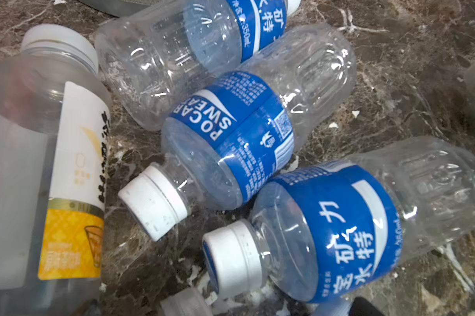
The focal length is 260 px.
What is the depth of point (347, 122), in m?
0.225
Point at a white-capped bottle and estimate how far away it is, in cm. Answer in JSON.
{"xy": [234, 131], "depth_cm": 12.5}
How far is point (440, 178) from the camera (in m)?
0.142
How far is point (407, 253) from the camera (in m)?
0.140
